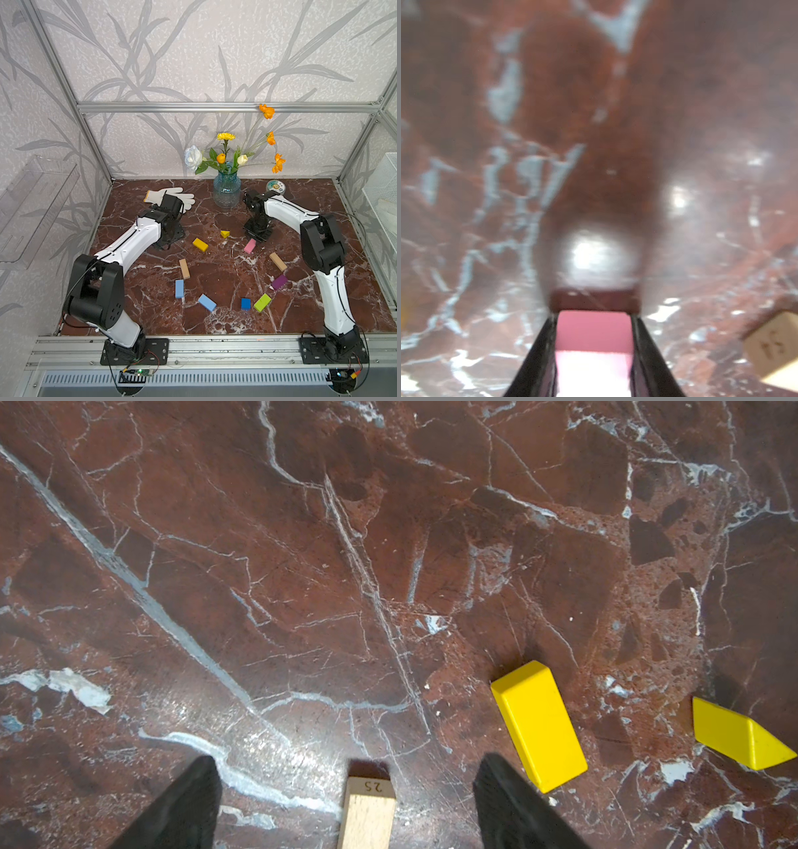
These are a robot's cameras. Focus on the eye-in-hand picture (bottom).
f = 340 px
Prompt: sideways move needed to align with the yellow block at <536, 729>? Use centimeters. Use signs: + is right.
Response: +9.8

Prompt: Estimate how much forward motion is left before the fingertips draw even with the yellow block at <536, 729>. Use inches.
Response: 2.6

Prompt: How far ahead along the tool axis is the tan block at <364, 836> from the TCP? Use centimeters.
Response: 4.0

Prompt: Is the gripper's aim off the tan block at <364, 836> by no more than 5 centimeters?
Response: No.

